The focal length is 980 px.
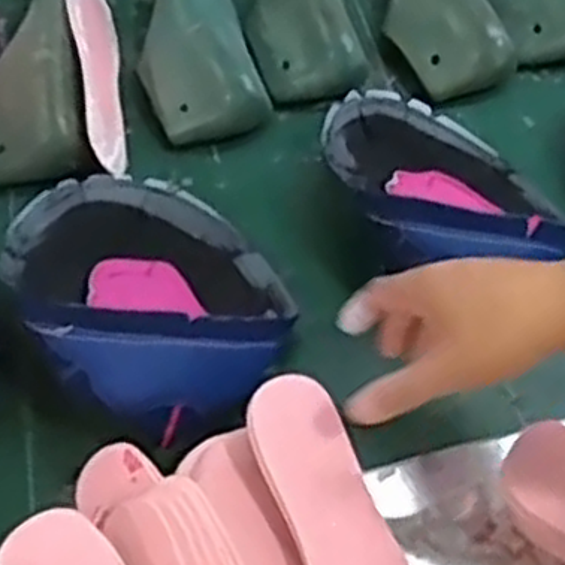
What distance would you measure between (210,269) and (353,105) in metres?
0.168

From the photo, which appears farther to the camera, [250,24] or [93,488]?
[250,24]

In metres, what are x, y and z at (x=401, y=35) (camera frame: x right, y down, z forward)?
(0.100, -0.209, 0.809)

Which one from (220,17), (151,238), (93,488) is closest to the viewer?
(93,488)

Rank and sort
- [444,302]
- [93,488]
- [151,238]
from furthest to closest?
[151,238] → [93,488] → [444,302]

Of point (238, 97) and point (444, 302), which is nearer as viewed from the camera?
point (444, 302)

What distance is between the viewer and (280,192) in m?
0.760

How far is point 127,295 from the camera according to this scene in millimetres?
695

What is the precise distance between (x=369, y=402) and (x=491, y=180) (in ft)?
0.907

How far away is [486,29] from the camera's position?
0.779 m

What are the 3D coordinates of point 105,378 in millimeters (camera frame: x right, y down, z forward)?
(-102, 54, 600)

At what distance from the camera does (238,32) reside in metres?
0.802

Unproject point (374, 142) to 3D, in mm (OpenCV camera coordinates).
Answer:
(70, -106, 741)

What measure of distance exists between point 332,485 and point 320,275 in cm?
19.3

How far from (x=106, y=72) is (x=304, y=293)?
0.815 ft

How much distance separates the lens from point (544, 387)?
64.3 centimetres

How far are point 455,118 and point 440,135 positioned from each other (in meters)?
0.025

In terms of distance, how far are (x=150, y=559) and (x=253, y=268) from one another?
0.226 metres

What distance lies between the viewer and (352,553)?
0.548 metres

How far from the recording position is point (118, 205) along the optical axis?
2.421ft

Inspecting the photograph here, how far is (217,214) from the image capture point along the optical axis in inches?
28.99

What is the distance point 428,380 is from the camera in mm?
512
